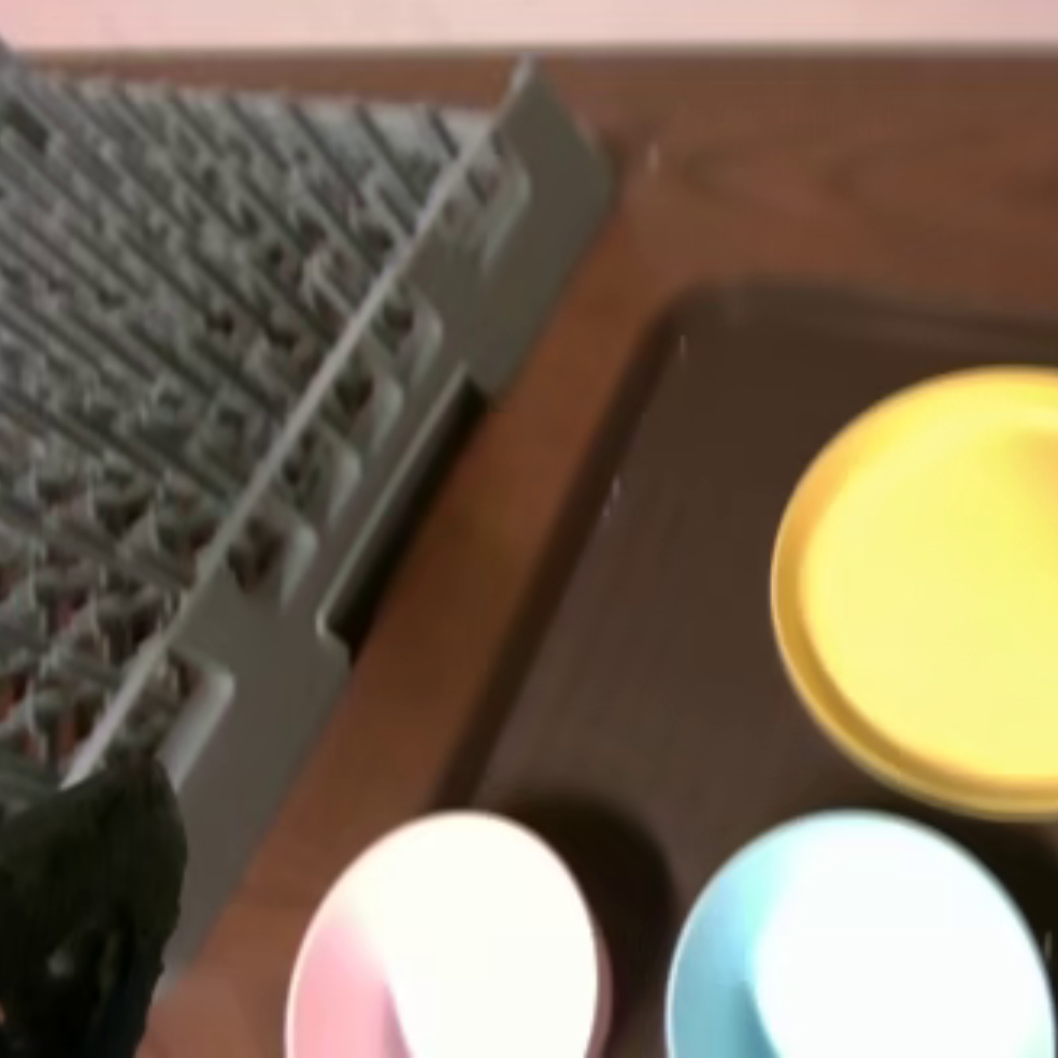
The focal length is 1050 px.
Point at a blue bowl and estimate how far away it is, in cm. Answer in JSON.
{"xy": [856, 956], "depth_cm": 36.9}
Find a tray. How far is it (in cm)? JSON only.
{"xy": [646, 746], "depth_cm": 43.3}
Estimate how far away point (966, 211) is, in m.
0.53
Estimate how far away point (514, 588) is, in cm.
49.4
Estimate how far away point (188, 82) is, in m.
0.82
